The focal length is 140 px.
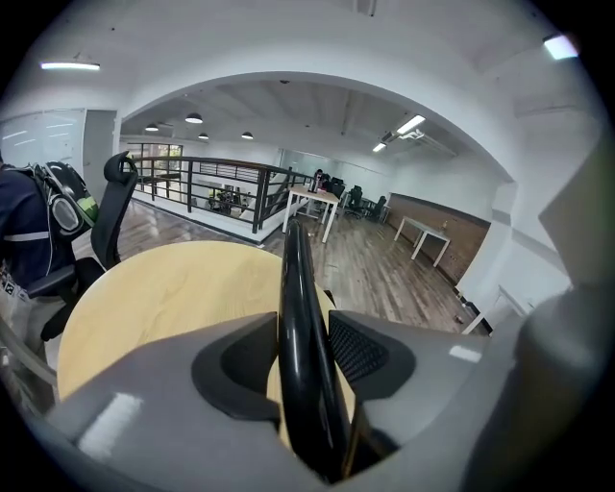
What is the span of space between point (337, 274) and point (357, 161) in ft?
17.749

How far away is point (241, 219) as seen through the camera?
6.365ft

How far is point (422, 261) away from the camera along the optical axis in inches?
110.97

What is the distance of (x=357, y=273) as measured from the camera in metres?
1.819

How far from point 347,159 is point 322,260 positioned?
5176mm

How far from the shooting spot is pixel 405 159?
488.0cm

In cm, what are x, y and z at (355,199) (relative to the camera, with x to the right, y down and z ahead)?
(187.5, -155.0, 487.7)

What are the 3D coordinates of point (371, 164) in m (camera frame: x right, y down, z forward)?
(2.820, -3.195, 5.178)

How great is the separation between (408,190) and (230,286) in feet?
20.086

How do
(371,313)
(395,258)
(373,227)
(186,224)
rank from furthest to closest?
1. (373,227)
2. (395,258)
3. (186,224)
4. (371,313)

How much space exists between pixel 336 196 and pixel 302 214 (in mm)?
1192

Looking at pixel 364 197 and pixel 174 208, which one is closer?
pixel 174 208

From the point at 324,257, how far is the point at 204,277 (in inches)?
70.66

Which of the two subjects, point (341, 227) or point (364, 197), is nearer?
point (341, 227)

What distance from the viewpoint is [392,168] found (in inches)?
199.44

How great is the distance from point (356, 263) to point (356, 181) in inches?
183.47

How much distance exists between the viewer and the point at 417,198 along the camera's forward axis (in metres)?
3.891

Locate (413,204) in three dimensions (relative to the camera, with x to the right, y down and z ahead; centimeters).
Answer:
(373.8, -129.8, 408.4)

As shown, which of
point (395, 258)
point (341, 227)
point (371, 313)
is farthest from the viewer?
point (341, 227)

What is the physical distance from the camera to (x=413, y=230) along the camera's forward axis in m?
3.953

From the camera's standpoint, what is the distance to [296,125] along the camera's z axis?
495.4 centimetres

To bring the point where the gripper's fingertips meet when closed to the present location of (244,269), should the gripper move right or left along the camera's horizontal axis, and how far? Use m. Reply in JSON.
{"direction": "left", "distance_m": 0.161}

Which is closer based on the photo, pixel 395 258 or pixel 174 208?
pixel 174 208

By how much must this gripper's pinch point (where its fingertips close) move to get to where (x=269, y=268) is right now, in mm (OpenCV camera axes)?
(-99, 19, 283)

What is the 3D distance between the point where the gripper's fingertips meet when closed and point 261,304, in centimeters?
21.4

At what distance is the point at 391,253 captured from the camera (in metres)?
2.825

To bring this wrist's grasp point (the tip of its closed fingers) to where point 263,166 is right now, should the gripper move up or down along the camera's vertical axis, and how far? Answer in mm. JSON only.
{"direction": "up", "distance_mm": 957}
